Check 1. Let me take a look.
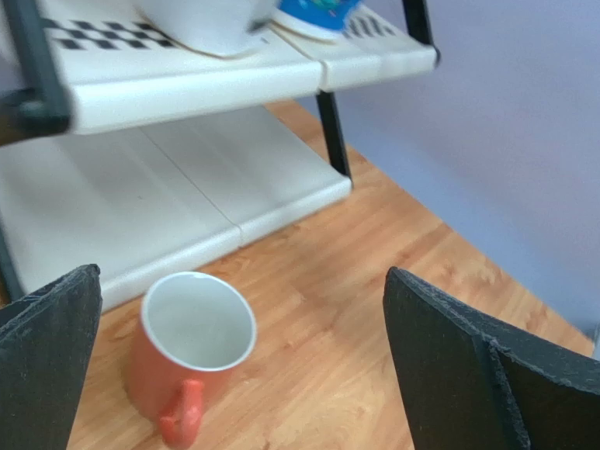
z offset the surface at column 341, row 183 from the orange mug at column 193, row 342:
32 centimetres
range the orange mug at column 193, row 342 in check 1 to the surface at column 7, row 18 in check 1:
26 centimetres
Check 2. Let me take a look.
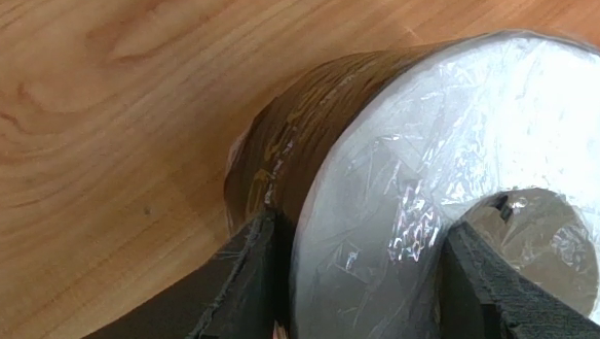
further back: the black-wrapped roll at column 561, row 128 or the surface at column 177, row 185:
The surface at column 177, row 185
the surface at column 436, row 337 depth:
13 centimetres
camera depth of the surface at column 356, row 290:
13 centimetres
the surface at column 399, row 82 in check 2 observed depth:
12 centimetres
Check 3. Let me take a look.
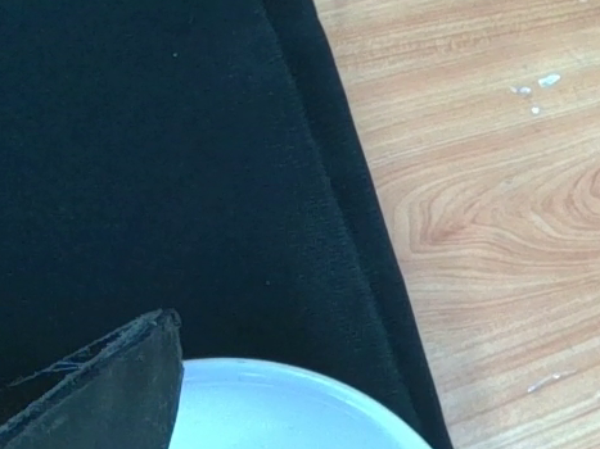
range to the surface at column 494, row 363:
25 centimetres
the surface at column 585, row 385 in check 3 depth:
25 centimetres
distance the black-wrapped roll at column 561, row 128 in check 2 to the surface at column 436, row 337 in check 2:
5 centimetres
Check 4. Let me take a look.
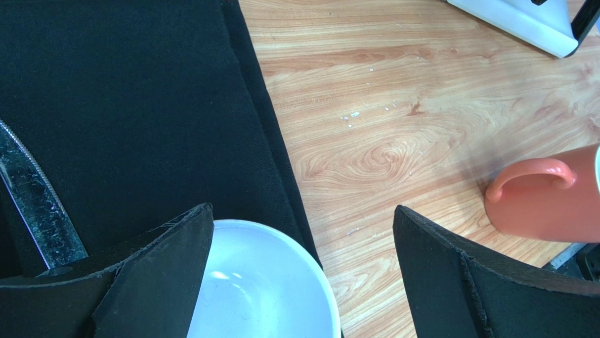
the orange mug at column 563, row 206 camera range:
25 centimetres
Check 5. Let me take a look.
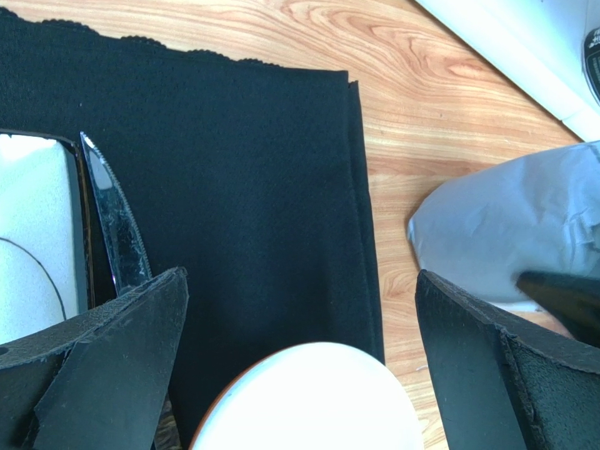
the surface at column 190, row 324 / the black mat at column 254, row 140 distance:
11 centimetres
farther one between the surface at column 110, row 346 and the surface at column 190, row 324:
The surface at column 190, row 324
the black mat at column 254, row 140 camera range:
24 centimetres
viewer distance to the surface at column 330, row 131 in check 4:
27 centimetres
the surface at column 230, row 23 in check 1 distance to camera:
35 centimetres
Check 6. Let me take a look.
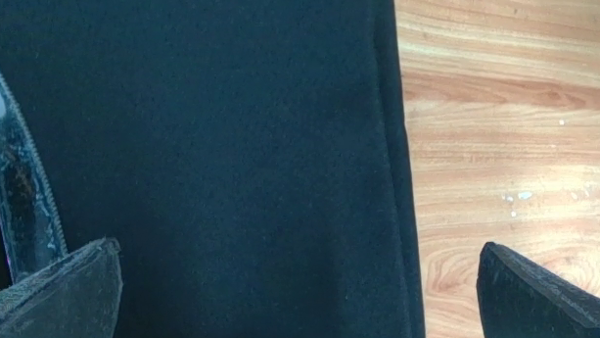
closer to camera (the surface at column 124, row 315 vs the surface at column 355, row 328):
The surface at column 124, row 315
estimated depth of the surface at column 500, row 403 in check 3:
25 centimetres
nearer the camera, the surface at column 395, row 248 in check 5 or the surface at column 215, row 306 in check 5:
The surface at column 215, row 306 in check 5
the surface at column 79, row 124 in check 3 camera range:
22 centimetres
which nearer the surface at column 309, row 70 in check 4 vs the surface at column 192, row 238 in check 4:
The surface at column 192, row 238 in check 4
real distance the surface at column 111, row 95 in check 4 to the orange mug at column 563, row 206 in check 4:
34 centimetres
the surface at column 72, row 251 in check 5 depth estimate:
17 centimetres
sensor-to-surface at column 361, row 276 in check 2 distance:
13 centimetres
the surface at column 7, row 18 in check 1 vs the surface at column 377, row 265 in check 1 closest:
The surface at column 7, row 18 in check 1
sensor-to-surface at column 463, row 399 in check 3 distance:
24 centimetres
